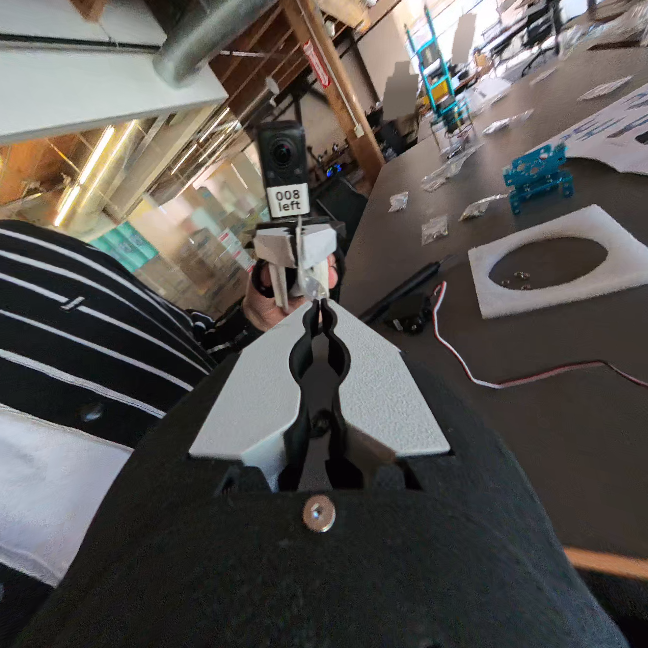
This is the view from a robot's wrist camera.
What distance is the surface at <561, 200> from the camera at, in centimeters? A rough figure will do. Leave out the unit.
32
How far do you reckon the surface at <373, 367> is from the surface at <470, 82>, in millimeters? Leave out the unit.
4878
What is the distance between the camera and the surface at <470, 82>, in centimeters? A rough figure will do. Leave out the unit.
342
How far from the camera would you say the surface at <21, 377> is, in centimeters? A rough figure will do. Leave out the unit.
21
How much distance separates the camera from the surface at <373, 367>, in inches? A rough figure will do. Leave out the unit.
3
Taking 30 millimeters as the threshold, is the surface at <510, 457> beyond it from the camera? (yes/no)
Yes.
